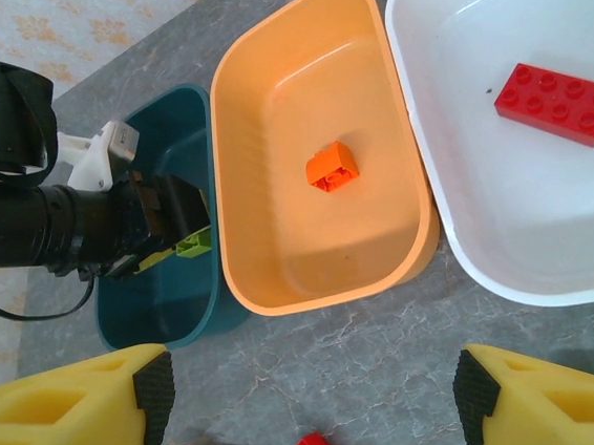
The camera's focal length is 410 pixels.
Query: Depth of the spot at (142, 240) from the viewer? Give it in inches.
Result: 12.3 in
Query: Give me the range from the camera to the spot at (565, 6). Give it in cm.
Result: 26.6 cm
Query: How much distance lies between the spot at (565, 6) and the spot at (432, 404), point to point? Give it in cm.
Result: 28.5 cm
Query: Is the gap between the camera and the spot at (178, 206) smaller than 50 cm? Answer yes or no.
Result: Yes
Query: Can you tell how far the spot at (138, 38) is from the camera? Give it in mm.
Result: 584 mm
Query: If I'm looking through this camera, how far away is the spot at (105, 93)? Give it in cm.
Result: 61.3 cm
